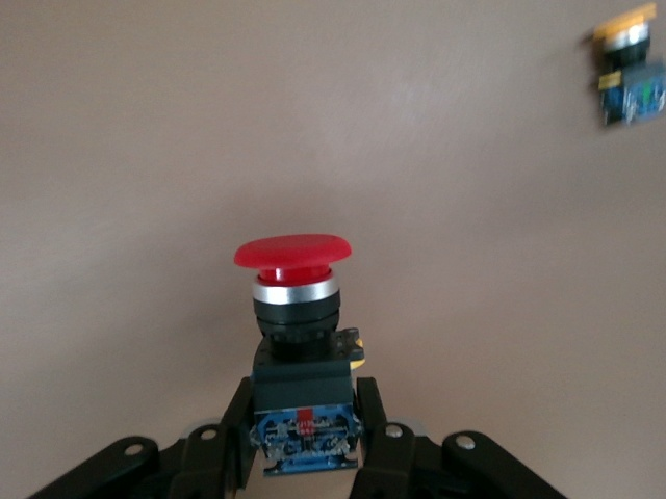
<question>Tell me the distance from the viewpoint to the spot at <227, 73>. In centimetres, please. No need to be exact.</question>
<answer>Approx. 32 centimetres.</answer>
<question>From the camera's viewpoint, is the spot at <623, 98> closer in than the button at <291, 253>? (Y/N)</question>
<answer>N.</answer>
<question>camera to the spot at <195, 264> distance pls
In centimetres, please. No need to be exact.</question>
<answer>Approx. 36 centimetres.</answer>
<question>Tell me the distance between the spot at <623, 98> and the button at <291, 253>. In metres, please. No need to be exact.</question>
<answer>Approx. 0.32 metres.</answer>
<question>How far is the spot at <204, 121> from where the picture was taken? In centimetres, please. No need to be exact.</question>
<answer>Approx. 33 centimetres.</answer>
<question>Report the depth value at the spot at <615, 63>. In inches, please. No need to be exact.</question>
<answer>Approx. 12 inches.</answer>
